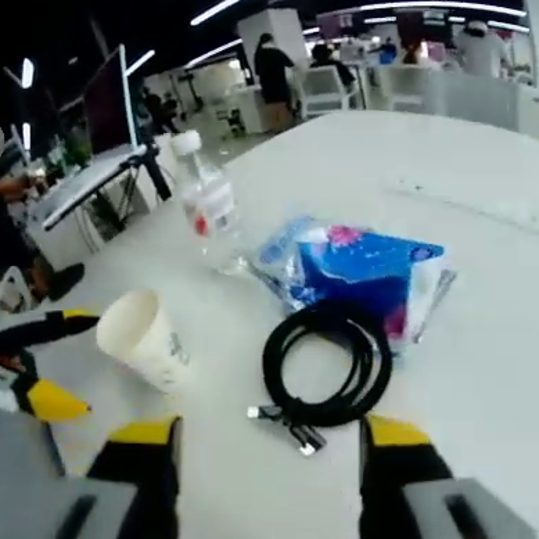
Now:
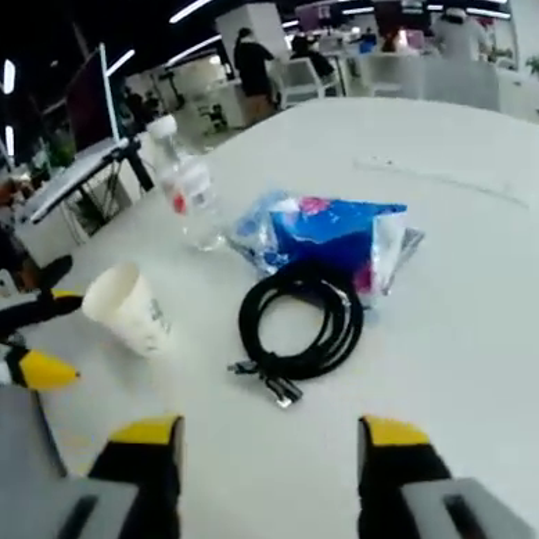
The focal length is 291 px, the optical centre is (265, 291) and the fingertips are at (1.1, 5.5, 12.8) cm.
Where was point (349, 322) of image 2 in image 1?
[379, 370]
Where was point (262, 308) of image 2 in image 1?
[287, 346]
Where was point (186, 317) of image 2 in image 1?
[205, 348]
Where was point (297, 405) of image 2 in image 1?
[320, 453]
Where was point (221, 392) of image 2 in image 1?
[241, 433]
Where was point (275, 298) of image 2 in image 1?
[300, 336]
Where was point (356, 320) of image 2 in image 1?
[386, 368]
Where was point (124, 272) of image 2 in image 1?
[141, 301]
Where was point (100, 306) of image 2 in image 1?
[115, 341]
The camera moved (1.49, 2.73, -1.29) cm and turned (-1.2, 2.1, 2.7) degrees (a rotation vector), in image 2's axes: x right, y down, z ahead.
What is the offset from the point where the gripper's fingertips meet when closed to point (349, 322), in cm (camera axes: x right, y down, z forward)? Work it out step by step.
In image 1: (379, 370)
Lens distortion: too large to triangulate
Depth by eye ≈ 22.0 cm
Right of the camera ≈ 6.6 cm
Down from the camera ≈ 2.4 cm
Offset = (right, down, depth) - fingertips = (6.6, 2.4, 22.0) - (1.1, 5.5, 12.8) = (5.5, -3.1, 9.2) cm
Between the fingers? no
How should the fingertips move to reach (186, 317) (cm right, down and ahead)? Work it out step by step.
In image 1: (205, 348)
Lens distortion: small
Corrected for the turn = (205, 348) rotated by (1.2, -2.1, -2.7) degrees = (197, 345)
Shift in y = 345 - 317 = 28 px
Pixels from centre = 345 - 291 = 54 px
Depth = (focal length × move down - pixels from centre × move ahead) / shift = (291 × 2.73 - 54 × (-1.29)) / 28 = (794.43 - (-69.66)) / 28 = 864.09 / 28 = 30.9 cm
Right of the camera ≈ -8.7 cm
Down from the camera ≈ 2.9 cm
Offset = (right, down, depth) - fingertips = (-8.7, 2.9, 30.9) - (1.1, 5.5, 12.8) = (-9.8, -2.6, 18.1) cm
Between the fingers? no
